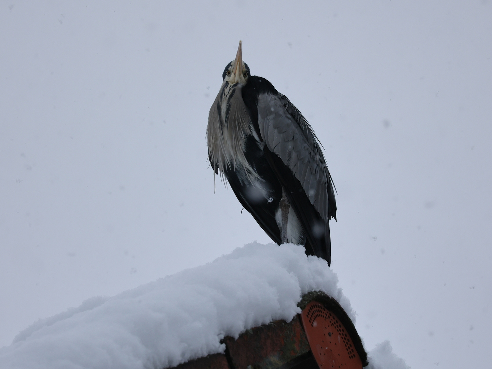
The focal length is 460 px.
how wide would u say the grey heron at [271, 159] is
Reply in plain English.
Close to 0.258 metres.
